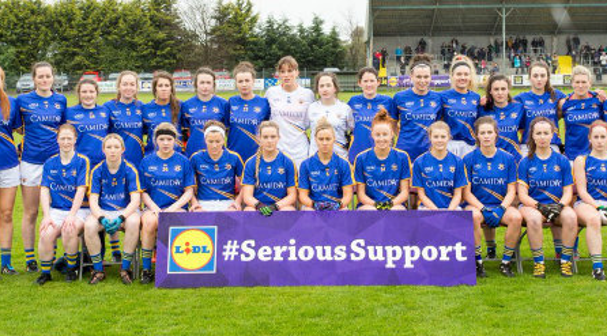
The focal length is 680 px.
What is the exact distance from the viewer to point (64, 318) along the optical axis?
15.8 feet

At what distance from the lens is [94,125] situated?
6295mm

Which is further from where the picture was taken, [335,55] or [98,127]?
[335,55]

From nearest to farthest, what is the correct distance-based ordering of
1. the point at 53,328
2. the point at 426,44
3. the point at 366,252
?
1. the point at 53,328
2. the point at 366,252
3. the point at 426,44

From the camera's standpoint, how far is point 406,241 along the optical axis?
18.2 ft

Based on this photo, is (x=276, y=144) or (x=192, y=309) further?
(x=276, y=144)

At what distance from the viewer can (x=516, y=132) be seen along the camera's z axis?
6424mm

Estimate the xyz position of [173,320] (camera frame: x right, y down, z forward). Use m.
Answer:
(-0.90, 1.05, 4.74)

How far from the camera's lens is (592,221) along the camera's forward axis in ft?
18.4

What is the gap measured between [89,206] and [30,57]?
47880mm

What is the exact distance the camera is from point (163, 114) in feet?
21.7

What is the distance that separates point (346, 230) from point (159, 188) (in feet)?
5.66

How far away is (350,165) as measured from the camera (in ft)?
20.3

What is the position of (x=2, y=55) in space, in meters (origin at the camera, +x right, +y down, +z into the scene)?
(-21.22, -7.95, 48.19)

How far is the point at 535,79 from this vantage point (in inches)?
246

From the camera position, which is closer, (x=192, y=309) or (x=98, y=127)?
(x=192, y=309)

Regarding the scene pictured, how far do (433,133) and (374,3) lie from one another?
106 ft

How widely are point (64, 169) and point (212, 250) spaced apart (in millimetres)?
1523

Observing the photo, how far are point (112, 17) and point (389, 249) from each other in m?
47.6

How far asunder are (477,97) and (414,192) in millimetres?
1094

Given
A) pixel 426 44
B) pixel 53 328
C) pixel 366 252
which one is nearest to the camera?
pixel 53 328

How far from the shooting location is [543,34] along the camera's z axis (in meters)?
41.6

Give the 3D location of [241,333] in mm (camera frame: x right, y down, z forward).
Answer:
(-401, 1074, 4434)
